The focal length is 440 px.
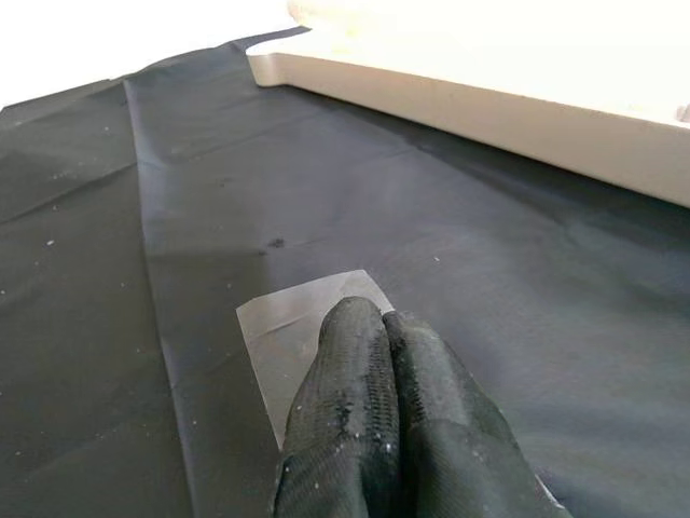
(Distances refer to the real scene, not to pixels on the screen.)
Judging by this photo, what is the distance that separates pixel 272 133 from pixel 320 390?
0.314 m

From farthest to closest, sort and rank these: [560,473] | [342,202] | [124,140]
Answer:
[124,140] → [342,202] → [560,473]

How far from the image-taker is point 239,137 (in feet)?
1.157

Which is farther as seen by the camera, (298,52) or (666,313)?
(298,52)

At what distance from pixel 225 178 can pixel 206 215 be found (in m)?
0.044

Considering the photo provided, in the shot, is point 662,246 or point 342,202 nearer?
point 662,246

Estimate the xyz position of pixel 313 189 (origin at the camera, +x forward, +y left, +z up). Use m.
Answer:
(0.272, 0.024, 0.044)

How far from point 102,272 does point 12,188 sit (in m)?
0.181

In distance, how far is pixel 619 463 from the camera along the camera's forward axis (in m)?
0.128

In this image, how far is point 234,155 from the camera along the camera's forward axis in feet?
1.080

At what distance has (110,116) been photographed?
448 mm

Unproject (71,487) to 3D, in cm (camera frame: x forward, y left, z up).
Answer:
(14.4, 9.3, -7.4)

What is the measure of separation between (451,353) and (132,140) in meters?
0.392

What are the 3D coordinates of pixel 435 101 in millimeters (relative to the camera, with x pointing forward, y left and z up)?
(297, -56, 108)

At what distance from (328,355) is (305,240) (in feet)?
0.532

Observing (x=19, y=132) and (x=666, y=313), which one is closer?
(x=666, y=313)

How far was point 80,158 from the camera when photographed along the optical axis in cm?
37.1

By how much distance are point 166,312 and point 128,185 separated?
158 mm

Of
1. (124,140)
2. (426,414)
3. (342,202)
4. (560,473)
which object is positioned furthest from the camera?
(124,140)

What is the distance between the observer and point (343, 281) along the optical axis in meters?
0.201

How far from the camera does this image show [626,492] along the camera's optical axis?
12.1 centimetres

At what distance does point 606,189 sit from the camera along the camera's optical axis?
0.231 metres

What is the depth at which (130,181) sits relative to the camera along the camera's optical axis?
32.1 centimetres
